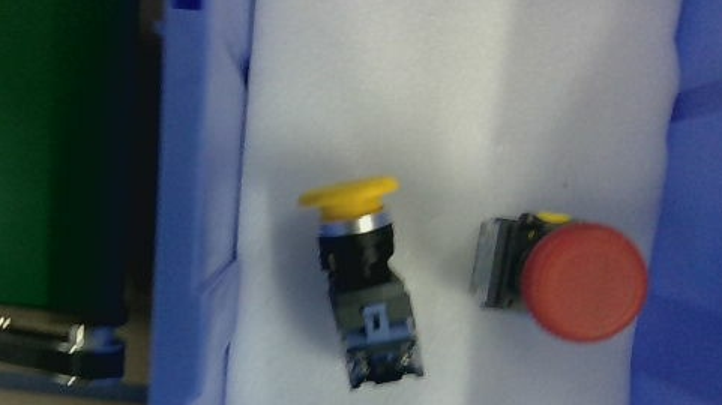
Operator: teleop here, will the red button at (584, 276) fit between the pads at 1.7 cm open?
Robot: no
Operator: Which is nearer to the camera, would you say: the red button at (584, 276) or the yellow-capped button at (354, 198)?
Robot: red button
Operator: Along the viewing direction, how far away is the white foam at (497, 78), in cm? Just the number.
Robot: 28.5
